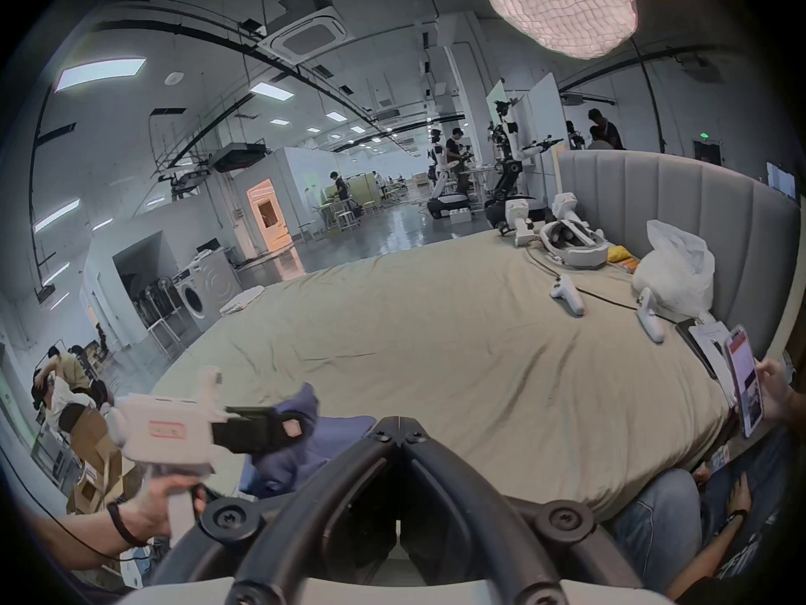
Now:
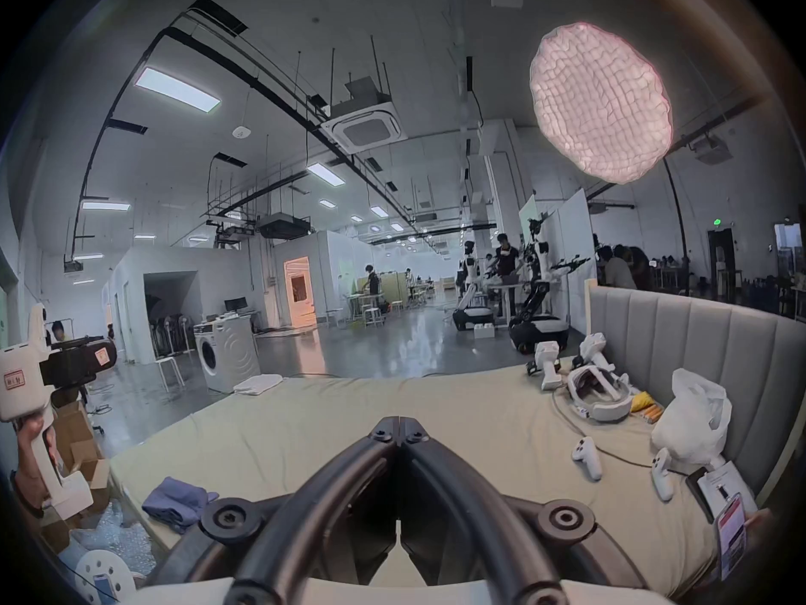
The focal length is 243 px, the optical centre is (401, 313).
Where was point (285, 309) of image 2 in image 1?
[258, 237]
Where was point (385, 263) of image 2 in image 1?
[352, 169]
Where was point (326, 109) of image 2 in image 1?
[260, 30]
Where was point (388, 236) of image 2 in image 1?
[350, 141]
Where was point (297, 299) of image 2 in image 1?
[268, 224]
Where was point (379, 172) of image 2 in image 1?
[330, 77]
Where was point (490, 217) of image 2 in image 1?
[457, 108]
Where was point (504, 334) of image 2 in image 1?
[481, 217]
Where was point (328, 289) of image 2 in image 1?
[296, 205]
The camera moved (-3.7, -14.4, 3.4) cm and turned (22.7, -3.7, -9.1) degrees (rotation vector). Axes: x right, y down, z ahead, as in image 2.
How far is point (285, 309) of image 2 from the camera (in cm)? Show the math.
Same point in image 1: (258, 237)
Lens distortion: too large to triangulate
Estimated depth: about 740.5 cm
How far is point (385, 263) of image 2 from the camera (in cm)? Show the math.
Same point in image 1: (352, 169)
Lens distortion: too large to triangulate
Estimated depth: about 763.8 cm
